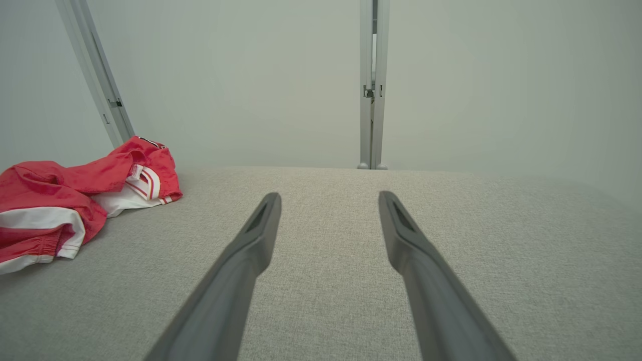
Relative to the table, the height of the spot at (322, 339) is 0.0 cm.
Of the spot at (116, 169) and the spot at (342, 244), the spot at (116, 169) is higher.
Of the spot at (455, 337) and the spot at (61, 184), the spot at (61, 184) is lower.
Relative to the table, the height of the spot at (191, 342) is 16.8 cm.
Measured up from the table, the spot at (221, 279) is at 16.8 cm.
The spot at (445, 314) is 16.2 cm above the table.
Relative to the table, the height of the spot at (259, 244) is 16.6 cm.
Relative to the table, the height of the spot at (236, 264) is 16.8 cm.
